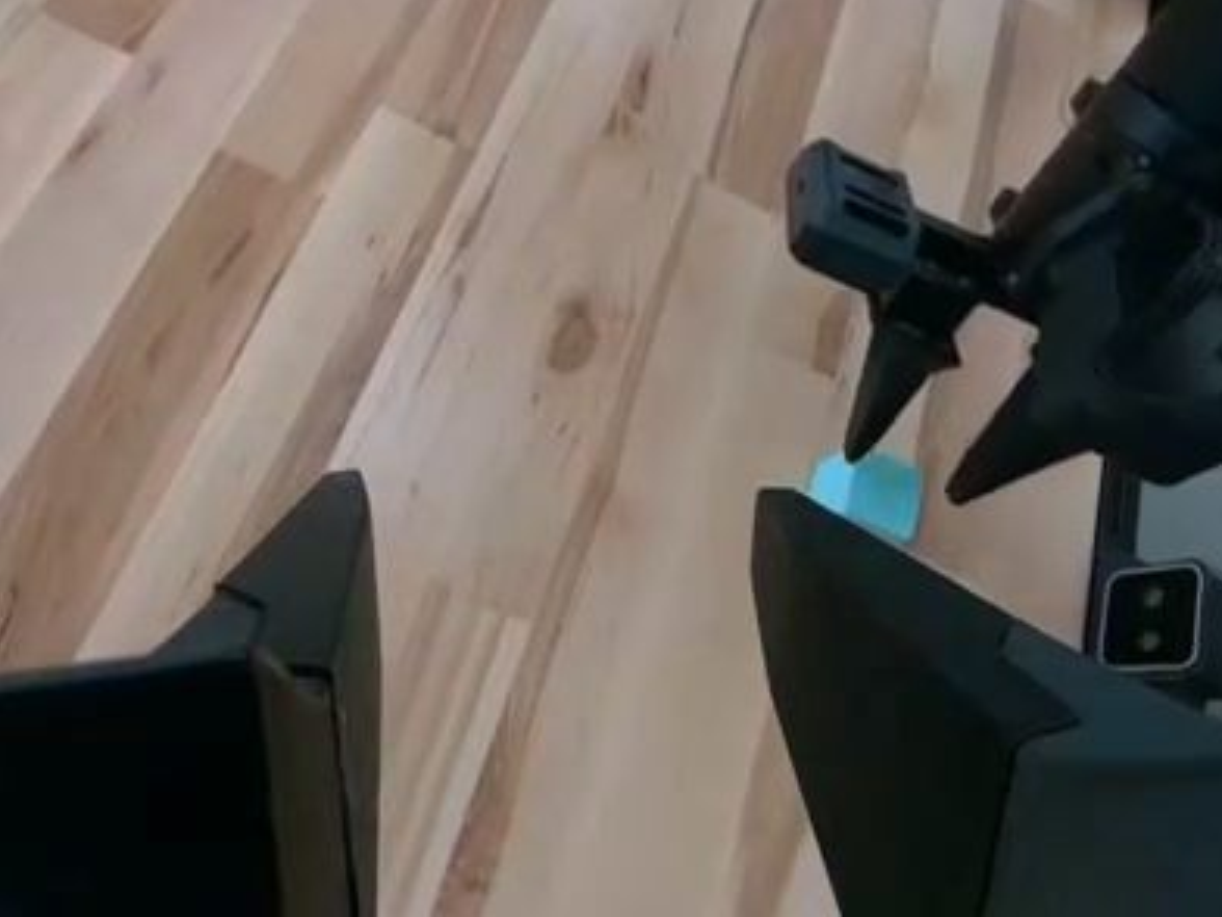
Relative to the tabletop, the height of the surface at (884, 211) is 5.1 inches.
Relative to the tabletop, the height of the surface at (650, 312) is 0.0 inches.
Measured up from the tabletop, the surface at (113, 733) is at 12.0 inches.
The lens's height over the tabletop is 13.8 inches.
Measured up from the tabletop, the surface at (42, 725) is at 12.0 inches.
